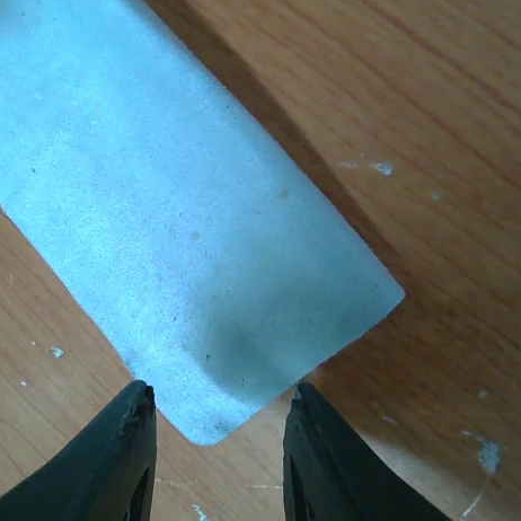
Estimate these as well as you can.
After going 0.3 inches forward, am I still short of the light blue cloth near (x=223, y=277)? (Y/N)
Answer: Y.
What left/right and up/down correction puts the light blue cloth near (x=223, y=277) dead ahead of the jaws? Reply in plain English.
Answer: Roughly 0.0 inches to the right and 0.8 inches up.
